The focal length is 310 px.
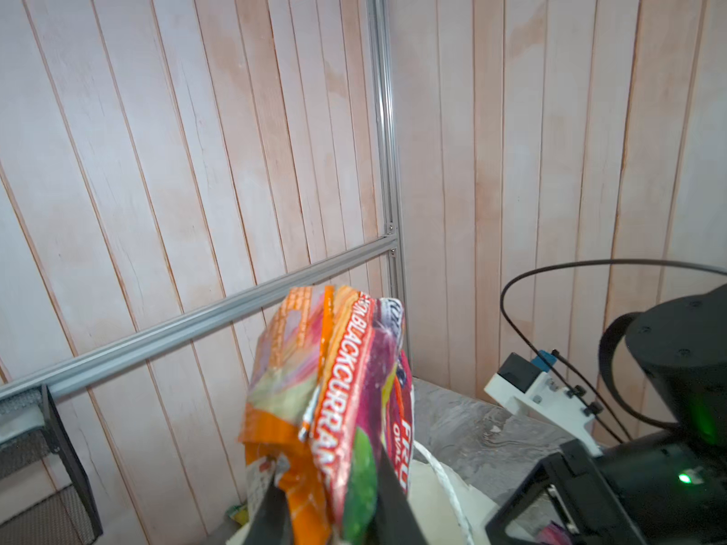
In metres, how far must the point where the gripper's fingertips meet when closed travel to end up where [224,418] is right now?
0.539

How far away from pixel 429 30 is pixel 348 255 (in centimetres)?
49.3

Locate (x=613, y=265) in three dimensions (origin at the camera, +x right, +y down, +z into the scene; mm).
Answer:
(459, -12, 626)

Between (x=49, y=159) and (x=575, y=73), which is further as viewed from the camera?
(x=575, y=73)

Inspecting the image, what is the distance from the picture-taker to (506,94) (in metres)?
0.656

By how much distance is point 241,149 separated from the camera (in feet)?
1.742

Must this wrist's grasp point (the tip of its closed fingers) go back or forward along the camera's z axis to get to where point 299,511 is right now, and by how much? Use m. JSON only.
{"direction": "back", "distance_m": 0.030}

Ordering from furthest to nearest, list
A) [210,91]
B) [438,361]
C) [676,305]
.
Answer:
1. [438,361]
2. [210,91]
3. [676,305]

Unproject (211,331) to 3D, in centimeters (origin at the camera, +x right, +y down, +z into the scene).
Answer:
(-26.8, 9.7, 50.5)

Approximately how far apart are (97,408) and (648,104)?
942mm

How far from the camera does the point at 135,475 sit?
41.8cm

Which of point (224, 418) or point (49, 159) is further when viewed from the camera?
point (224, 418)

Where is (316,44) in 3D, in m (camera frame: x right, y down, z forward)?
(-0.103, -0.441, 0.638)

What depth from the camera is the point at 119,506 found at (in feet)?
1.318

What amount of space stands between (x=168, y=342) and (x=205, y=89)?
14.93 inches

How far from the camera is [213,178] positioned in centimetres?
49.5

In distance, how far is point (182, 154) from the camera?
0.456 meters

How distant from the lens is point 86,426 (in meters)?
0.371

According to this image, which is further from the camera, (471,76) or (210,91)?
(471,76)

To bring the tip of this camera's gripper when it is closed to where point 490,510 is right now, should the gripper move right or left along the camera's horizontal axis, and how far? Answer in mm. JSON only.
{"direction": "right", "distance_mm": 120}

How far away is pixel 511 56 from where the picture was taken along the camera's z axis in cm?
63.6

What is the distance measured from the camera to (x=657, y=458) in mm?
218

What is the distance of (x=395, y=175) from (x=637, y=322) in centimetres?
66.6

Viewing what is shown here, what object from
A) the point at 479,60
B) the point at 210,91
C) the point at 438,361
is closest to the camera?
the point at 210,91

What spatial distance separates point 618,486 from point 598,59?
62.3 centimetres

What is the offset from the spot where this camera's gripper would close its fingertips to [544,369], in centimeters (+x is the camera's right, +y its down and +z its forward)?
(17.1, 2.8, 20.0)

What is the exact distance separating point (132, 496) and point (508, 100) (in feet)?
3.053
